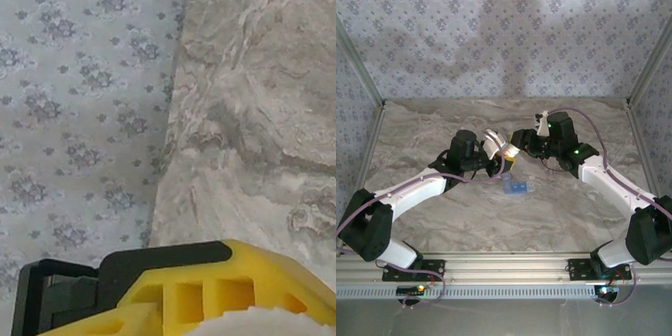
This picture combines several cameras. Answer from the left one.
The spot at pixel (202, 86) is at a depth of 631 mm.
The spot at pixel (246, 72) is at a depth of 537 mm.
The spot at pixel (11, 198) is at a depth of 700 mm.
